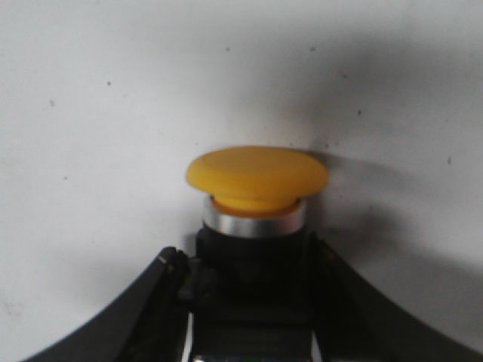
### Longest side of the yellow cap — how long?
4.1 centimeters

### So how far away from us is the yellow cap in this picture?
9.7 centimeters

